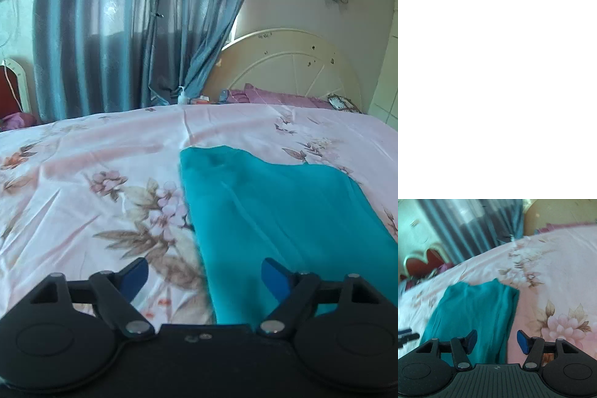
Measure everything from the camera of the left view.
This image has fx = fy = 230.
Camera distance of the headboard at 288,70, in centimeters?
150.6
Can you tell how far the teal garment at 292,214 is from the camera, in centimeters?
22.2
Please compute the straight-line distance between the bed at 74,183 and the teal garment at 292,214. In centimeters, please.
27.2
how far is it the surface at 346,35 to the surface at 203,271
In centimeters, please.
234.4
Is the separation between the surface at 346,35 and the camera under 68 cm? Write 1 for yes and 0 for no.
0
